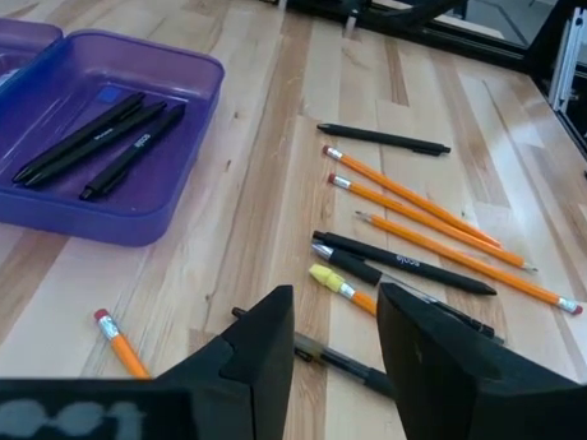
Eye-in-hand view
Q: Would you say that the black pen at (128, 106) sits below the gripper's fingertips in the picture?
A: no
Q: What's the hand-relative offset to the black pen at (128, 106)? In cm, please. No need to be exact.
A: 16 left, 4 up, 27 forward
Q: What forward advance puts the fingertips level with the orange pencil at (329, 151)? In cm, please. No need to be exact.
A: 29
